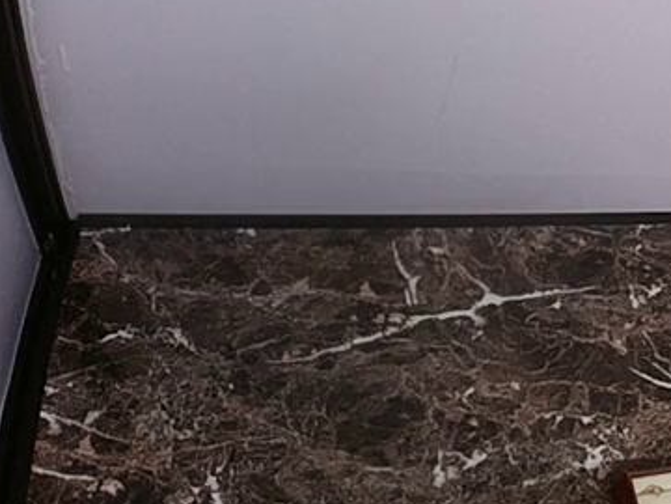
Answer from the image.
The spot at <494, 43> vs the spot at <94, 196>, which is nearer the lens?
the spot at <494, 43>

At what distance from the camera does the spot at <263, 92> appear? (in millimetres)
501 millimeters

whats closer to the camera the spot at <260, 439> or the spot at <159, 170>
the spot at <260, 439>

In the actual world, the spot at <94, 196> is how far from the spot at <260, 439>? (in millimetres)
282 millimeters

